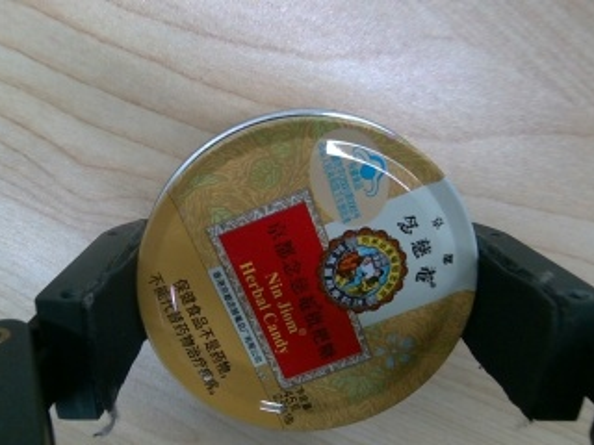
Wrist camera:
1. camera distance: point [542, 193] less than the round candy tin seen at [305, 269]? Return JSON.
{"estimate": false}
2. In this picture, how far from the camera is point [374, 156], in centimeters? Return JSON.
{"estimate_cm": 6.6}
3. Is point [398, 273] nearer than 10 centimetres to the camera or not? Return JSON.
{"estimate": true}
4. Can you estimate how far point [47, 310] is from the round candy tin seen at [305, 269], in centimeters? Return JSON.
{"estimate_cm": 4.2}
